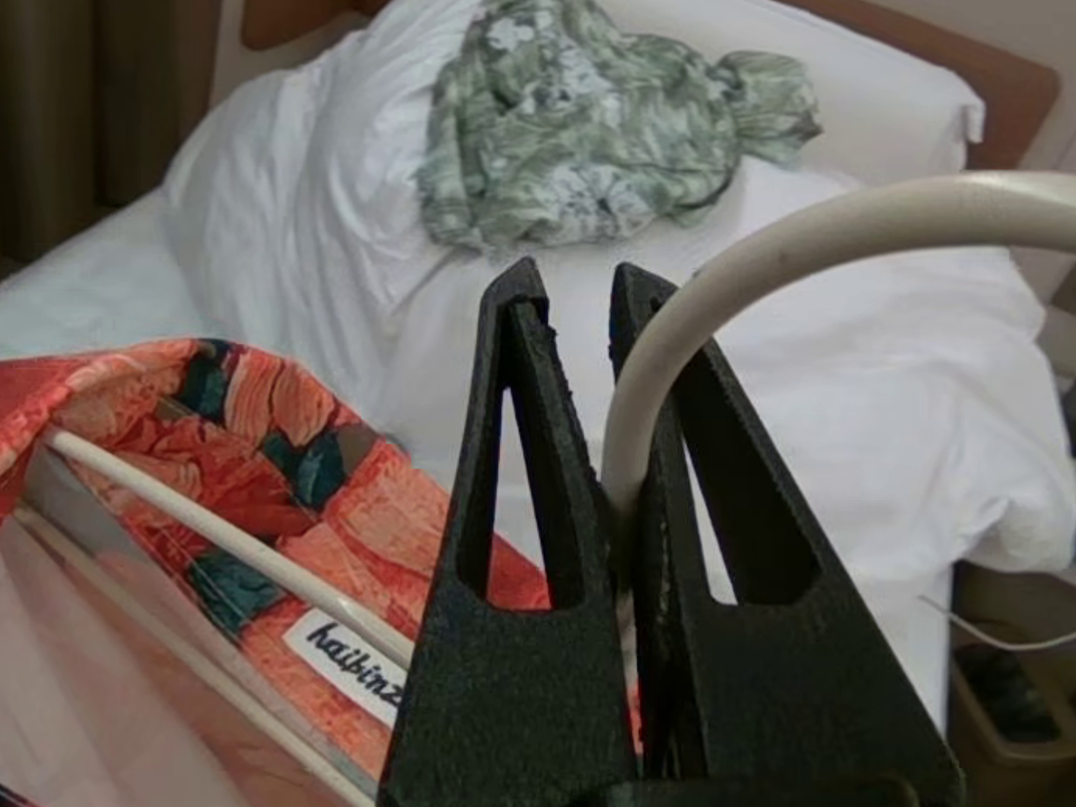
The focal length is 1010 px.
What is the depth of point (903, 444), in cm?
102.5
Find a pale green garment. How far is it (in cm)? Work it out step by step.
Pixel: (589, 120)
Edges: (433, 79), (721, 193)
Apparent size = √((721 − 433)² + (193 − 79)²) = 310 px
Real size ≈ 31.3 cm
Depth = focal length × real size / apparent size = 1010 × 31.3 / 310 = 102.0 cm
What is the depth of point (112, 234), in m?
1.337
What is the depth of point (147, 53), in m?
2.005
